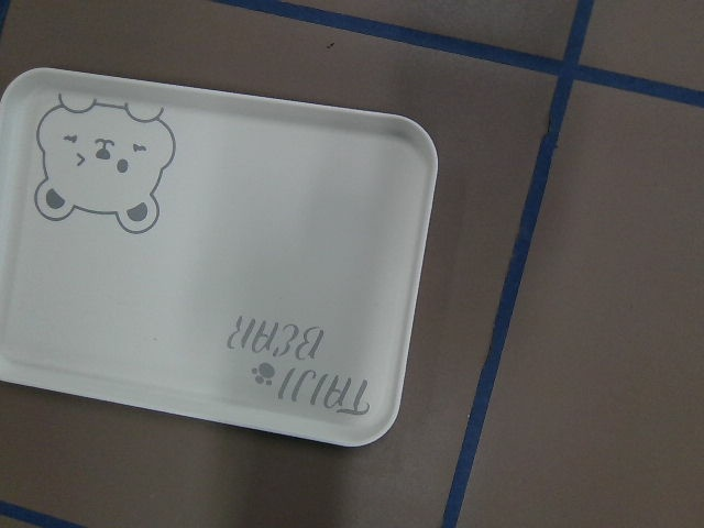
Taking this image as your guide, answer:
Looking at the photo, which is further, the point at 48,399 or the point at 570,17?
the point at 48,399

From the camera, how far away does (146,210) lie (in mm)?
361

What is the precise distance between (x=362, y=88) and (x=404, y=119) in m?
0.038

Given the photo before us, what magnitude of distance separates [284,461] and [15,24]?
1.214 ft

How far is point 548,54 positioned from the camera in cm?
34.0

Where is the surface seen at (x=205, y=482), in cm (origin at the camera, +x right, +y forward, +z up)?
(-10.5, 36.1, -15.6)

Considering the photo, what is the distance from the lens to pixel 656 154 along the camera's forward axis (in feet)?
1.101

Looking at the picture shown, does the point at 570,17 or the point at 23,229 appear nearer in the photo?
the point at 570,17

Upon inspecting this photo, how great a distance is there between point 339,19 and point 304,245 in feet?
0.518

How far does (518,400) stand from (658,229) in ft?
0.482

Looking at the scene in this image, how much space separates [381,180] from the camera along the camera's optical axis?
13.67 inches

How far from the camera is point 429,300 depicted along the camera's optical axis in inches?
13.67

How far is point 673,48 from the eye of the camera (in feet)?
1.096

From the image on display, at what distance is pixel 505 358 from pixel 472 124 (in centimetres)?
15.9

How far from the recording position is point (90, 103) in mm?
362

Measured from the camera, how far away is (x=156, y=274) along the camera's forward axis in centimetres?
36.1

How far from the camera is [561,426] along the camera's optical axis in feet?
1.124

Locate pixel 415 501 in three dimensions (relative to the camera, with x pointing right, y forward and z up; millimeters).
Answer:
(43, 350, -164)

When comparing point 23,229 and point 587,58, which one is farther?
point 23,229

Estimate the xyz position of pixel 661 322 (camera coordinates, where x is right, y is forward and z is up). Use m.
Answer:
(0.205, 0.337, -0.040)

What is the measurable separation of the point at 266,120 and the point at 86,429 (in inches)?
10.12
